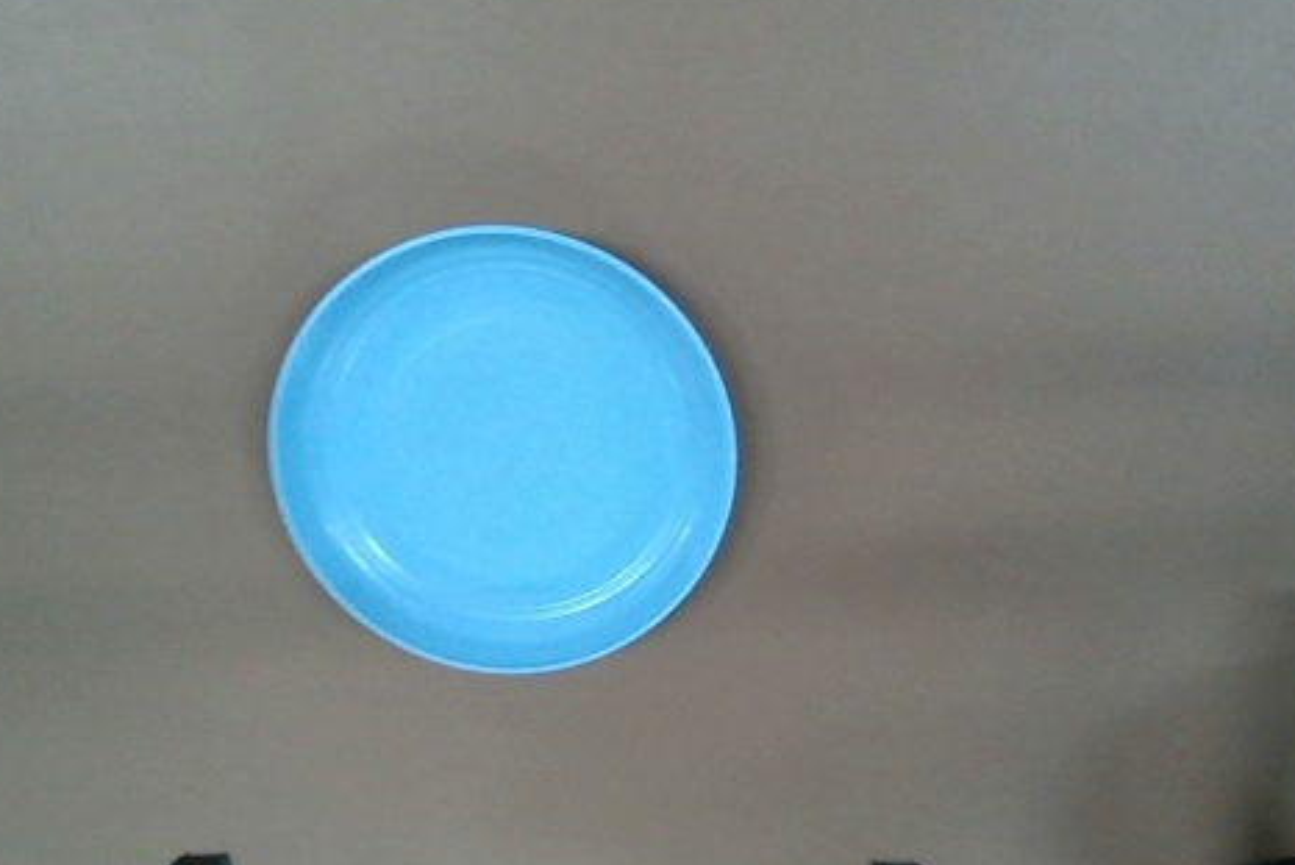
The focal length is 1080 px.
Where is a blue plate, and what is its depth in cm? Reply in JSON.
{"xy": [504, 435], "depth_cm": 47.0}
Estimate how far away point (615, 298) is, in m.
0.446
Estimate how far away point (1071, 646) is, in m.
0.506
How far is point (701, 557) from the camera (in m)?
0.473
